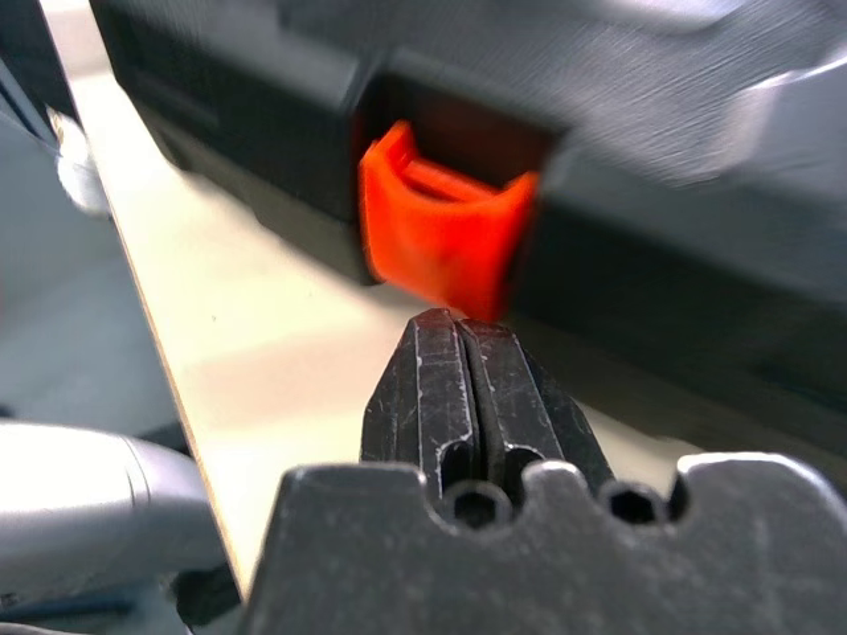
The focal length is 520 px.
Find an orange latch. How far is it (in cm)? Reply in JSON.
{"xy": [442, 232], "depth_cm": 9.1}
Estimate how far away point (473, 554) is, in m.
0.046
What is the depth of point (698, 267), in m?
0.076
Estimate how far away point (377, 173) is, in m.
0.094
